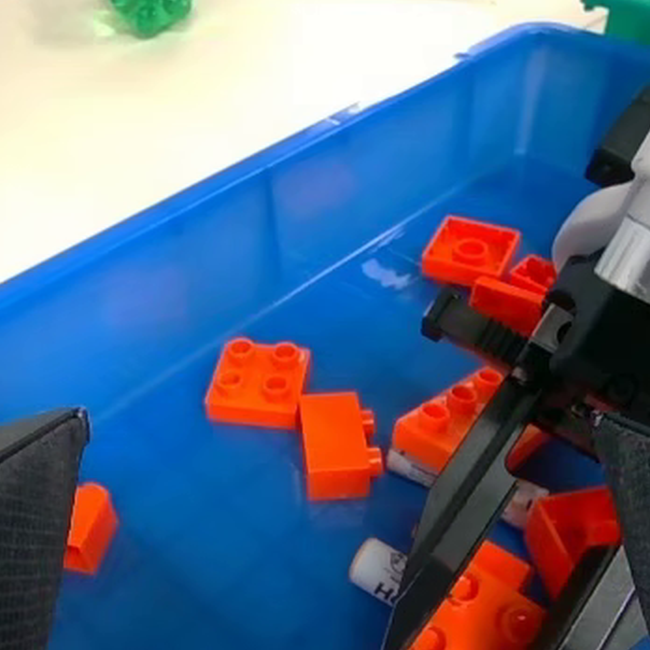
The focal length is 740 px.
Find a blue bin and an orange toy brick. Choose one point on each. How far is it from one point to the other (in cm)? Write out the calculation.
Blue bin: pixel (221, 630), depth ≈ 19.0 cm
Orange toy brick: pixel (258, 383), depth ≈ 23.9 cm
Offset across the image ≈ 6.5 cm
Depth offset = 23.9 - 19.0 = 4.9 cm
Straight-line distance = √(offset across the image² + depth offset²) = √(6.5² + 4.9²) = 8.1 cm
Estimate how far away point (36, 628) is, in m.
0.082
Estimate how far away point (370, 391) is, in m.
0.244
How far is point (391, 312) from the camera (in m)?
0.269
